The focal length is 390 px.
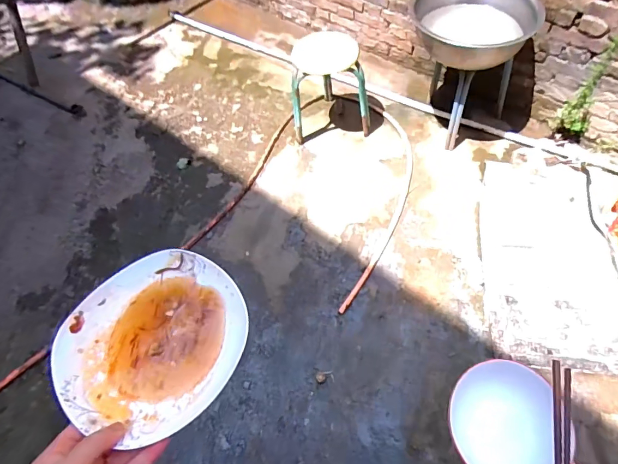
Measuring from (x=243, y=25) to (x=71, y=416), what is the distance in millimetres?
2491

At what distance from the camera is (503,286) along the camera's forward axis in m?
1.372

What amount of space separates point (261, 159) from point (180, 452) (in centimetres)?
120.8

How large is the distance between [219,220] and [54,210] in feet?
2.367

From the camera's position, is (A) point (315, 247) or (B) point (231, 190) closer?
(A) point (315, 247)

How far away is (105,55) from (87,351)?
2.481 meters

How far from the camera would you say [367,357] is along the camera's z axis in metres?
1.326

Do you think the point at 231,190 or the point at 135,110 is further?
the point at 135,110

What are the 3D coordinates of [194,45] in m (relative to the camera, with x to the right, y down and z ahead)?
(-0.656, -1.089, 2.366)

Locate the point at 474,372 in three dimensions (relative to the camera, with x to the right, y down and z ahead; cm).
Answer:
(20.5, 17.3, 46.5)

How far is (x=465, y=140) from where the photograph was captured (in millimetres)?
1761

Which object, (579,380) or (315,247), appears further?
(315,247)

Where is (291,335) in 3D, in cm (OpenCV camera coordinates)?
(-5.7, 36.9, 140.5)

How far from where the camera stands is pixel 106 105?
85.57 inches

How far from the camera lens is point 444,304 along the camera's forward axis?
1379 millimetres

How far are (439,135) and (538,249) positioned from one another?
68.7 centimetres

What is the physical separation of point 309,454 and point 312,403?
0.145 meters

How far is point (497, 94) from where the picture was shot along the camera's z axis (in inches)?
66.62

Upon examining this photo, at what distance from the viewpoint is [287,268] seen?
154.8 cm

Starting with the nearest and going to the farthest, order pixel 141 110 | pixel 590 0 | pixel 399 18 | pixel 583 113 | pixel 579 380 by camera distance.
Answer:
pixel 579 380, pixel 590 0, pixel 583 113, pixel 399 18, pixel 141 110

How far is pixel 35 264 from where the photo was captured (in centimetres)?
171.3

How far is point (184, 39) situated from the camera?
2395 mm

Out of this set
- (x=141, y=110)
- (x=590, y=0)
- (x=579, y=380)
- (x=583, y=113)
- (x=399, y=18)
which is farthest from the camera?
(x=141, y=110)
